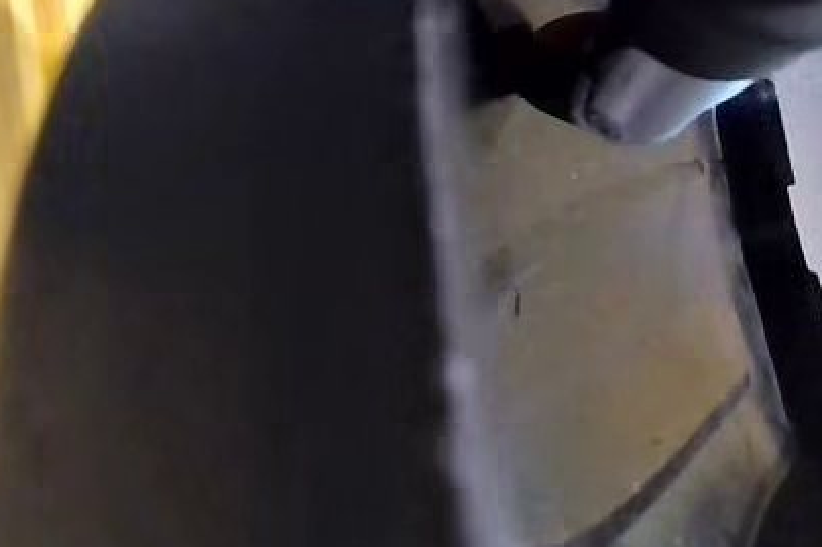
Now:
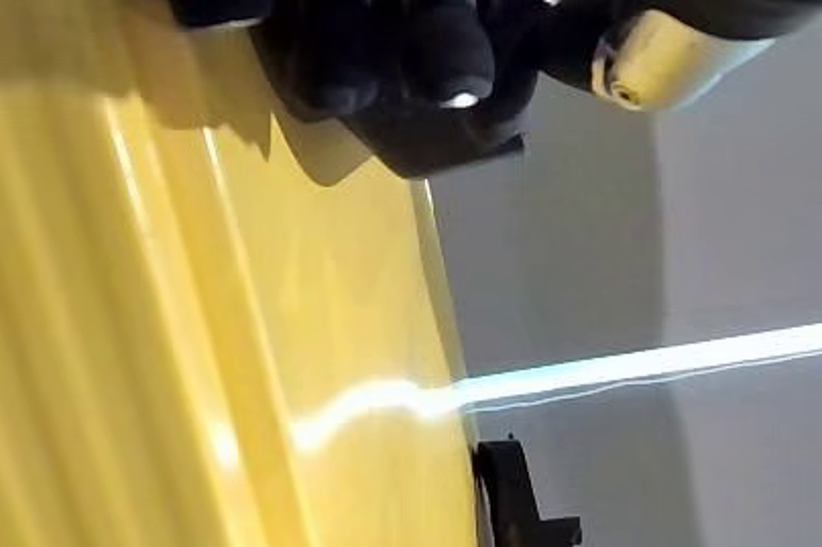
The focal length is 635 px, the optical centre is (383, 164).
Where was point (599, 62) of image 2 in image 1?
on the gripper
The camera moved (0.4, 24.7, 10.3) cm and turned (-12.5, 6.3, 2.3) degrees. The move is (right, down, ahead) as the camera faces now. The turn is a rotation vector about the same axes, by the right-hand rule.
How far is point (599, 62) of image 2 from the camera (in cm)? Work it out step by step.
In image 1: it moves with the camera, so can't triangulate
Depth ~ 10.8 cm
